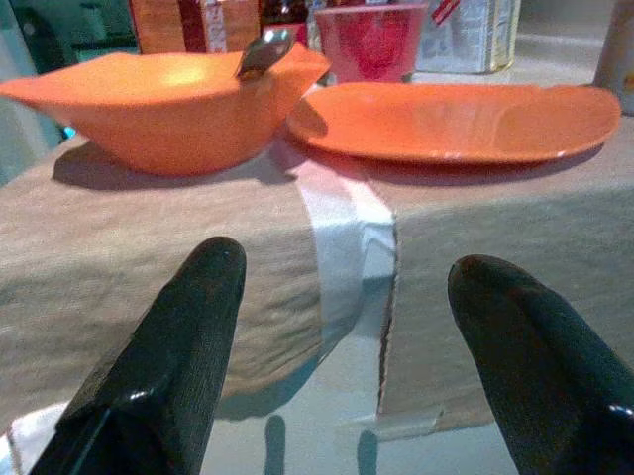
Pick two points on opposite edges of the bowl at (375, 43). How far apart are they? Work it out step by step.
True size ≈ 10.8 cm
Edge pixels: (322, 46), (418, 41)
Apparent size = √((418 − 322)² + (46 − 41)²) = 96 px
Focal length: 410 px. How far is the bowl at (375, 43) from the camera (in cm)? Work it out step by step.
Depth = focal length × true size / apparent size = 410 × 10.8 / 96 = 46.1 cm
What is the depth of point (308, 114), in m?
0.332
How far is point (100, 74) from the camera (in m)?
0.304
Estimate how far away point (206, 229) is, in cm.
19.1
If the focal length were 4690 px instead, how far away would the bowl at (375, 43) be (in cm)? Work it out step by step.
Depth = focal length × true size / apparent size = 4690 × 10.8 / 96 = 527.6 cm
